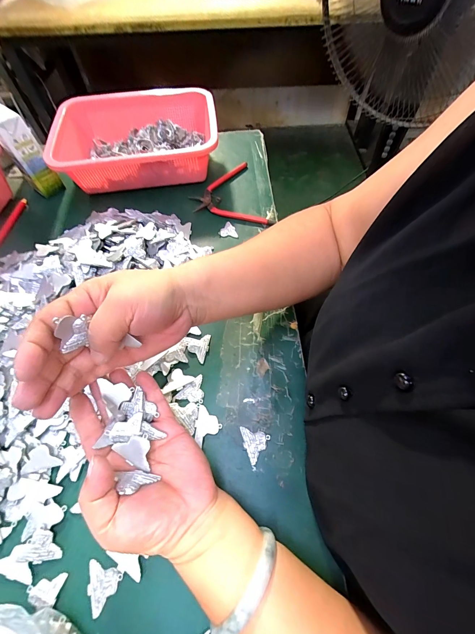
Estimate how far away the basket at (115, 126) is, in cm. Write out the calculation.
Opposite edges: (43, 149), (218, 132)
Physical size across the line of sight ~ 30.5 cm
Size in pixels = sqrt((218 - 43)**2 + (149 - 132)**2) = 176 px
Focal length ~ 280 px
Distance = focal length * physical size / size in pixels = 280 * 30.5 / 176 = 48.5 cm
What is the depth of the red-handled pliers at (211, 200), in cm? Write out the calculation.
Opposite edges: (240, 164), (269, 226)
Physical size across the line of sight ~ 11.7 cm
Size in pixels = sqrt((269 - 240)**2 + (226 - 164)**2) = 68 px
Distance = focal length * physical size / size in pixels = 280 * 11.7 / 68 = 48.2 cm
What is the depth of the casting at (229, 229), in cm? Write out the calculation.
Opposite edges: (218, 233), (237, 233)
Physical size across the line of sight ~ 3.0 cm
Size in pixels = 237 - 218 = 19 px
Distance = focal length * physical size / size in pixels = 280 * 3.0 / 19 = 44.2 cm
